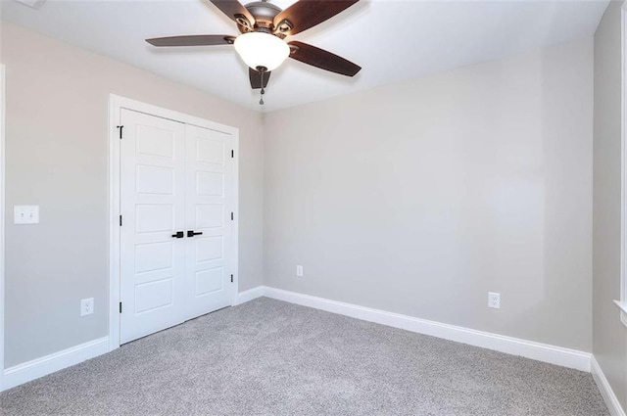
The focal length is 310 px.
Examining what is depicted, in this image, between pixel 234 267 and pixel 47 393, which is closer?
pixel 47 393

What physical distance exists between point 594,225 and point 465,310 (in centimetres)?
113

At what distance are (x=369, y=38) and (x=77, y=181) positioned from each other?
245 cm

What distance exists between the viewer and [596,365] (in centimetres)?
208

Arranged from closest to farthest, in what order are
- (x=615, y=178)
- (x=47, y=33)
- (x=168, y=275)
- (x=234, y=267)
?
(x=615, y=178)
(x=47, y=33)
(x=168, y=275)
(x=234, y=267)

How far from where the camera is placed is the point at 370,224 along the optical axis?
317cm

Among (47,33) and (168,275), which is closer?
(47,33)

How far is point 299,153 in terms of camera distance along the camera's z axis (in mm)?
3705

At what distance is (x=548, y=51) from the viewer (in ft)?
7.59

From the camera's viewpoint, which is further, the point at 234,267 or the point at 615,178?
the point at 234,267

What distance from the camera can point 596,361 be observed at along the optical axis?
2.09 metres

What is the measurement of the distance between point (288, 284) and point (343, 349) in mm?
1394

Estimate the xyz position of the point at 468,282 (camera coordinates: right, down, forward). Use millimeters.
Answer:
(1338, 642, 2656)

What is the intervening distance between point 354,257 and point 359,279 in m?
0.23

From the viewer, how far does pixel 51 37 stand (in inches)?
87.4

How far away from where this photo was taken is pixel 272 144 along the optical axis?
3.94m

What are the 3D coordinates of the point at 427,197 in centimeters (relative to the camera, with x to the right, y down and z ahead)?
(106, -10, 285)

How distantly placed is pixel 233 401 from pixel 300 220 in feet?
6.95

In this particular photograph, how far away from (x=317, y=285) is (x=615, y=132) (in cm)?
279

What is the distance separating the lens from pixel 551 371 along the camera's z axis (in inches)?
86.4

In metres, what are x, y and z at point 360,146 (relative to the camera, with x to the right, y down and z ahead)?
(0.49, -0.65, 3.23)

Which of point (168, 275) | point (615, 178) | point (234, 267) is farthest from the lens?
point (234, 267)

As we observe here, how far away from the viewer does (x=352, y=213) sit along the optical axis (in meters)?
3.30
